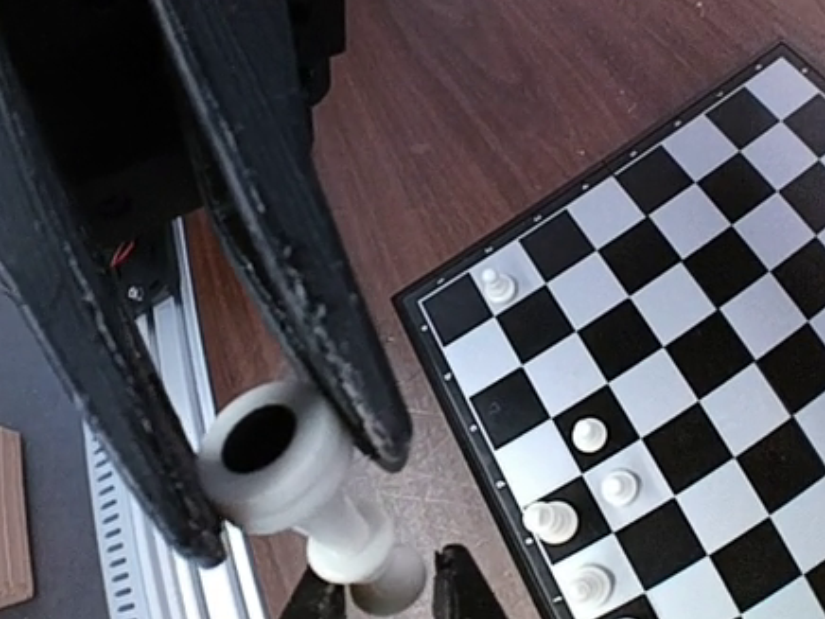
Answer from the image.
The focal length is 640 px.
| depth to the board at (746, 294) | 27.1 centimeters. |
| the white pawn at (553, 521) camera depth | 25.9 centimeters. |
